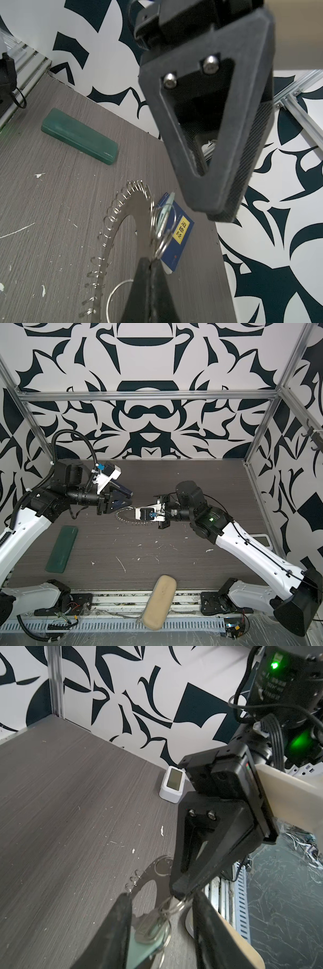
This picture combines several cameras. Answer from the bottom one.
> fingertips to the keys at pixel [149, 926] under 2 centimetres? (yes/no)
no
